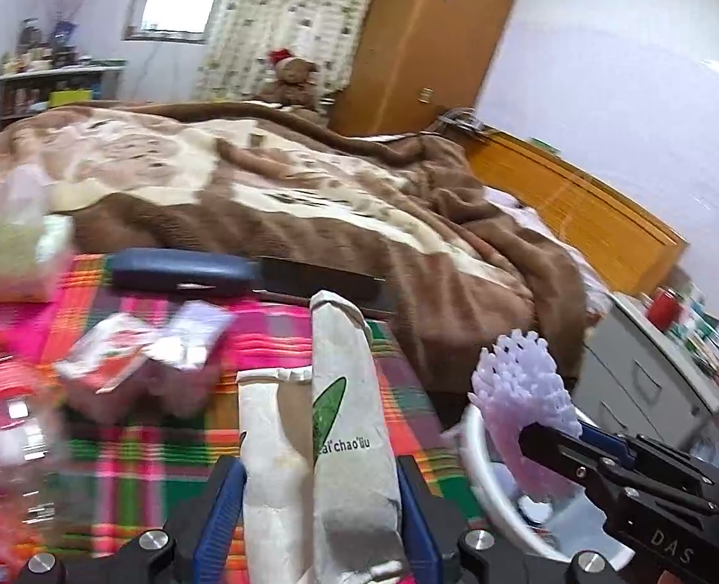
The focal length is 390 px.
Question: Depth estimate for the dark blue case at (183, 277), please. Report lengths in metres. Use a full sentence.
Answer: Measured from the camera, the dark blue case at (183, 277) is 0.339 metres away.

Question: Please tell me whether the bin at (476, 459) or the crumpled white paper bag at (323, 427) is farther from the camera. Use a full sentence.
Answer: Seen from the camera, of the bin at (476, 459) and the crumpled white paper bag at (323, 427) the further one is the bin.

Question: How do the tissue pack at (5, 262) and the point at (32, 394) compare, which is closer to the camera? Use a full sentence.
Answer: The tissue pack at (5, 262) and the point at (32, 394) differ in depth, and the closer of them is the point at (32, 394).

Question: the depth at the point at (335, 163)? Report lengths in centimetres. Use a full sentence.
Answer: The range from the camera to the point at (335, 163) is 124.9 centimetres.

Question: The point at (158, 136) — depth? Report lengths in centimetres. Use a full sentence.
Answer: Measured from the camera, the point at (158, 136) is 100.6 centimetres away.

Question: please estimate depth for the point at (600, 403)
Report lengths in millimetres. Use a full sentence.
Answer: From the viewpoint of this photo, the point at (600, 403) is 805 millimetres away.

